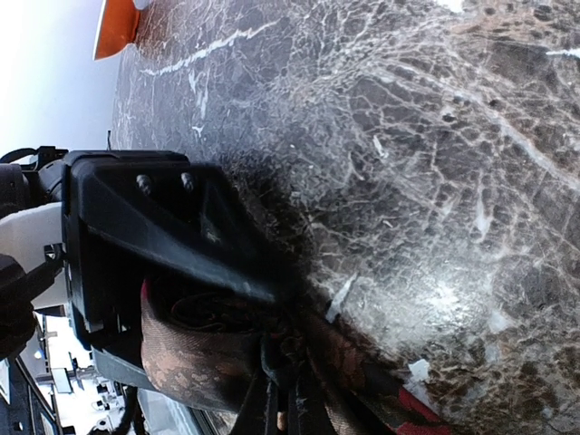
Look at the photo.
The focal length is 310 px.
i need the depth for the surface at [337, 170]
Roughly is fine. 9 centimeters
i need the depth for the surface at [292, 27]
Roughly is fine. 10 centimeters
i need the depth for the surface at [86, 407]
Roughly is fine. 243 centimeters
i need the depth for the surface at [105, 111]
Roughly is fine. 57 centimeters
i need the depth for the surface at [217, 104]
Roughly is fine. 14 centimeters
